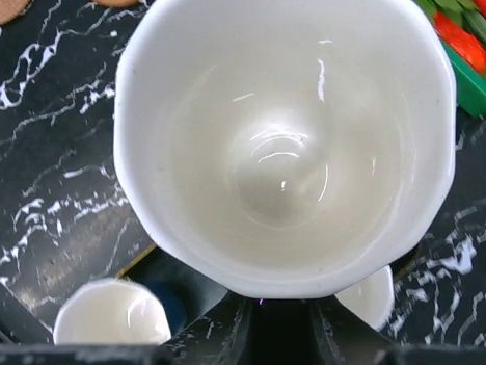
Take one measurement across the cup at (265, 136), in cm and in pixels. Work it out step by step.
Physical size ≈ 7.8 cm
Opposite edges: (114, 136), (454, 136)
Size in the image = 454 - 114 = 340 px
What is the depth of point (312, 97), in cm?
11.5
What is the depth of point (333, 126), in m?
0.117
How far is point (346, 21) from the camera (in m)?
0.097
